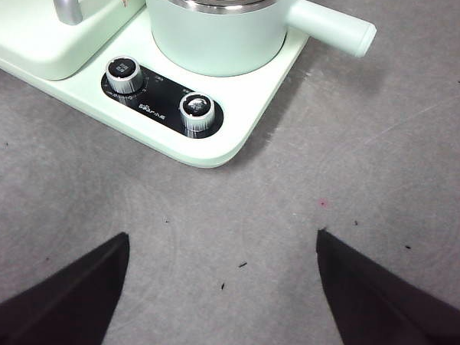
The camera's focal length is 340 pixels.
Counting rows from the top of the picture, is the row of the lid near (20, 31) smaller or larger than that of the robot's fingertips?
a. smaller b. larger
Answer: a.
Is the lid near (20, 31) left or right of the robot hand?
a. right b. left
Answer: b.
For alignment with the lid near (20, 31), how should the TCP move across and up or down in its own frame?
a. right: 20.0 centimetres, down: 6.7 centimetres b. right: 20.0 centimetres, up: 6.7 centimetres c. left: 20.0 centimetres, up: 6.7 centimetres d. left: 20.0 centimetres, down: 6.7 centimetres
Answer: c.
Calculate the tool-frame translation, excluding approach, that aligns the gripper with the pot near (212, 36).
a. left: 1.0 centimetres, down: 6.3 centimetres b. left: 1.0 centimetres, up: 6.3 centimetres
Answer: b.
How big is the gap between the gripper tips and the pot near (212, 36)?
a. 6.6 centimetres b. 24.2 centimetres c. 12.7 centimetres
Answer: b.
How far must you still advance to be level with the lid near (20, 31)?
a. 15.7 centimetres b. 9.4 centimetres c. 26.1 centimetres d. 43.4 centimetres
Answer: c.
